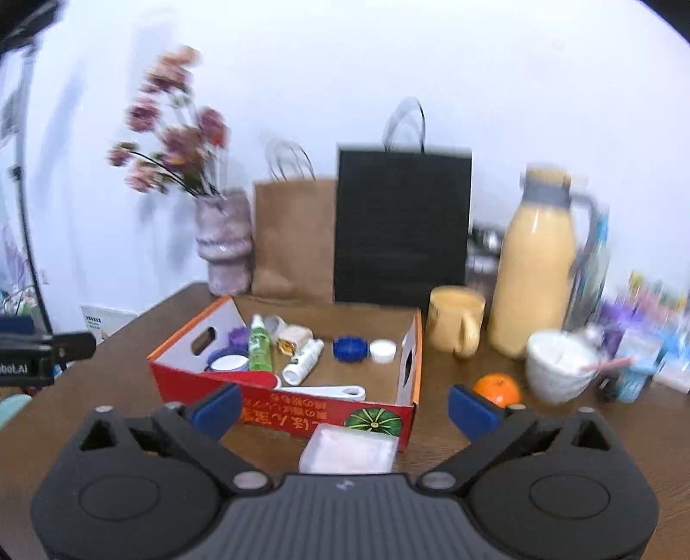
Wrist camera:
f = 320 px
Could you check if the spot at (379,328) is closer to the camera than 30 cm?
No.
I want to know how far the spot at (270,328) is from the spot at (118,251).
About 81.0 cm.
closest to cam between the spot at (74,238) and the spot at (387,374)?
The spot at (387,374).
Going by depth from the camera, is the spot at (270,328) the nearer one relative to the spot at (118,251)?
Yes.
